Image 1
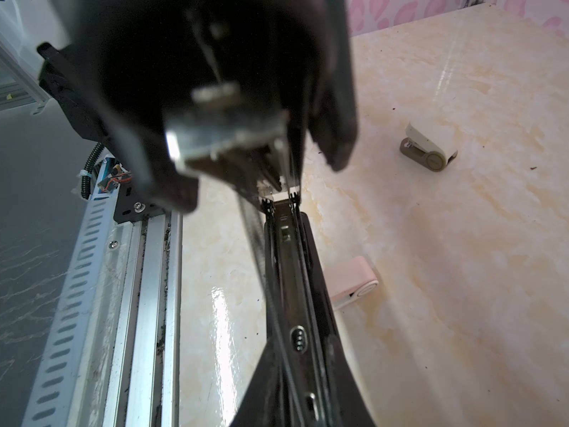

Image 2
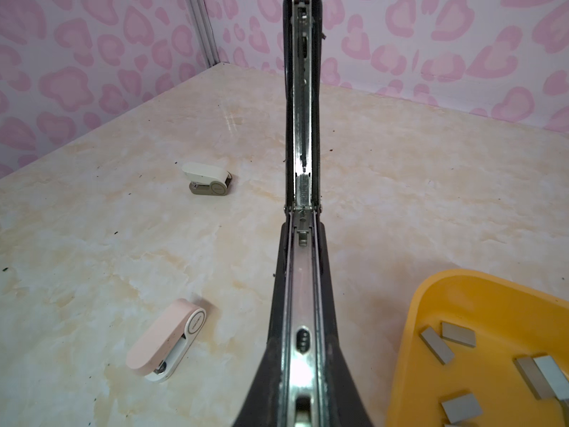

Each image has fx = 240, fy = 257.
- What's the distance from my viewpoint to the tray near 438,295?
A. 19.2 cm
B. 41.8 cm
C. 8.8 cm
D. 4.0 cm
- A.
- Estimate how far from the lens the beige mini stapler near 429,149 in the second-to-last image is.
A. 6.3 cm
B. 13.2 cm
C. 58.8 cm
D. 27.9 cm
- D.
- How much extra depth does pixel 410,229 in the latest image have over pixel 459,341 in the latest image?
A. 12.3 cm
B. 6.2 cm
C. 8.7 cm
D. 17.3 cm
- C.
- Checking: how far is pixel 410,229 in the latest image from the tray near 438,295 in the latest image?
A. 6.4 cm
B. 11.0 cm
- B.
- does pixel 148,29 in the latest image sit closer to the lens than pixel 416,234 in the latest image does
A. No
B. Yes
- A.
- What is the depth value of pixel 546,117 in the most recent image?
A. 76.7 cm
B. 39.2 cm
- B.
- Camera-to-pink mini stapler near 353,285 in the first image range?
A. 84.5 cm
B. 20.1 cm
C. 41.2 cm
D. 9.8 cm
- B.
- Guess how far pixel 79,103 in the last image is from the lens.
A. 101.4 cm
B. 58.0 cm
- B.
